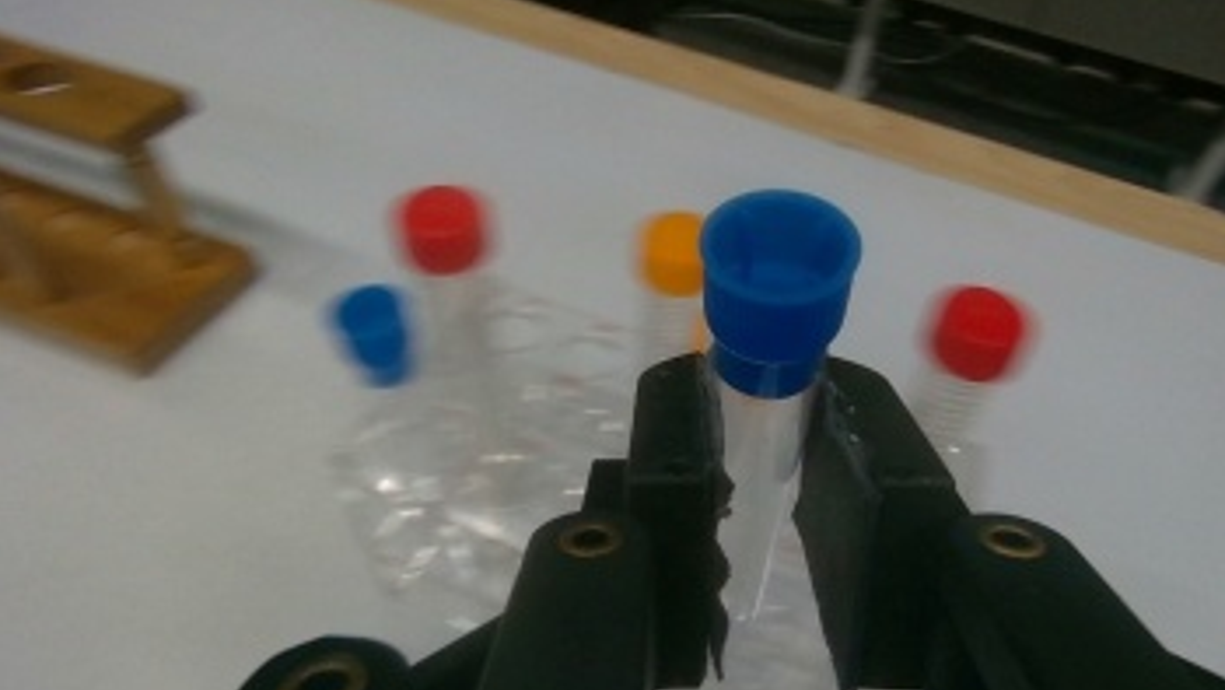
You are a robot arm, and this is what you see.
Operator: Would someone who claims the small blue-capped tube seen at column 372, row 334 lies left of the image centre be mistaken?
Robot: no
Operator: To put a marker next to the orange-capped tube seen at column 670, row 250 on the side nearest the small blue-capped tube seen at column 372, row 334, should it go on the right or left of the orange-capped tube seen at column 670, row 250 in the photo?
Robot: left
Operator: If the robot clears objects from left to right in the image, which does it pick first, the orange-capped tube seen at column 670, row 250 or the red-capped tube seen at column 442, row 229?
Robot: the red-capped tube
